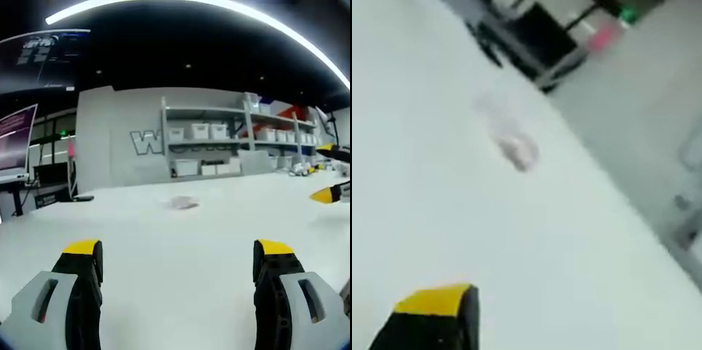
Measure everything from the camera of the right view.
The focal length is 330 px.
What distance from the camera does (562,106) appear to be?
3003 mm

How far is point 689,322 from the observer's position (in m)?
0.549

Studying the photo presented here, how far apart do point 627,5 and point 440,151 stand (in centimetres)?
409.7

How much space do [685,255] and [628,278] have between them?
78.29 inches

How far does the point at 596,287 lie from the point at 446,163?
0.709 feet

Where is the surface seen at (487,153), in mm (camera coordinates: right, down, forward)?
(-48, -25, 390)

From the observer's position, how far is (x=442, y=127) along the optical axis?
1.087 ft

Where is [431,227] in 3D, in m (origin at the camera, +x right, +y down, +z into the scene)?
(-0.066, 0.035, 0.214)

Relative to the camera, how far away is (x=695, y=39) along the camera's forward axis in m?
2.560

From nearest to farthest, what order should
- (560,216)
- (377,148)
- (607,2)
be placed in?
(377,148) → (560,216) → (607,2)

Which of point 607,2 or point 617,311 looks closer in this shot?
point 617,311

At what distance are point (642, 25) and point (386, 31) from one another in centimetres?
300.3

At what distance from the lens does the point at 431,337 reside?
0.276 ft

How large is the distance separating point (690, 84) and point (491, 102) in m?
2.678

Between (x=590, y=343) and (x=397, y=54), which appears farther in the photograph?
(x=397, y=54)

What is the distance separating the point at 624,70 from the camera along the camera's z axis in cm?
280.4

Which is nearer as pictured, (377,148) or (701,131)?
(377,148)

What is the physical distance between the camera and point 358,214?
6.50 inches

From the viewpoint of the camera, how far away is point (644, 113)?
9.082ft

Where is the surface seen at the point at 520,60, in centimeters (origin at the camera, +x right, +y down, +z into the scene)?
(-7.9, -94.3, 263.8)

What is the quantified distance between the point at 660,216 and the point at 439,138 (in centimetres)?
264.6

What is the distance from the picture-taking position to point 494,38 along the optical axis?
7.753 feet

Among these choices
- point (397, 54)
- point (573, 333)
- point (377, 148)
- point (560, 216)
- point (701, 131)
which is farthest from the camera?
point (701, 131)
